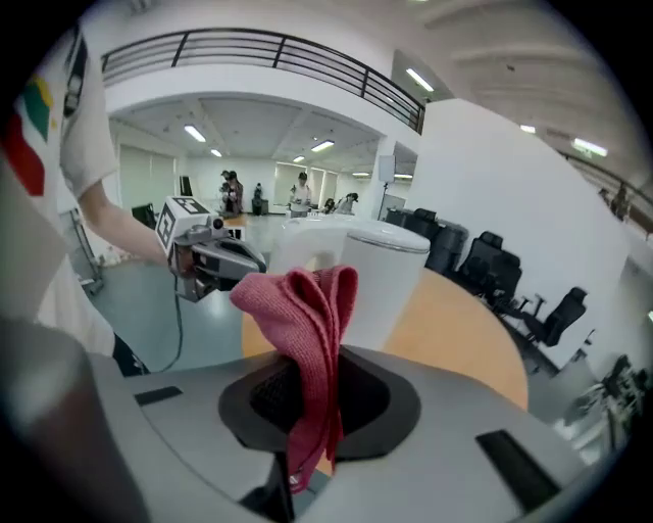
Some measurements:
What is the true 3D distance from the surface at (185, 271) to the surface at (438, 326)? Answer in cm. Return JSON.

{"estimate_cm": 67.0}

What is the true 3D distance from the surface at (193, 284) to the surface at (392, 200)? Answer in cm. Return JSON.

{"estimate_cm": 536.3}

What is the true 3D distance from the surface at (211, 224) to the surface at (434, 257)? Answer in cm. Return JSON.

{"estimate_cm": 259.6}

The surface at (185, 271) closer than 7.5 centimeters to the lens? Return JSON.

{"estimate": false}

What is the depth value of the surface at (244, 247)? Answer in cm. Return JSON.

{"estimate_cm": 24.1}

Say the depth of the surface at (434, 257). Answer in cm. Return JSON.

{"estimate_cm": 202.6}

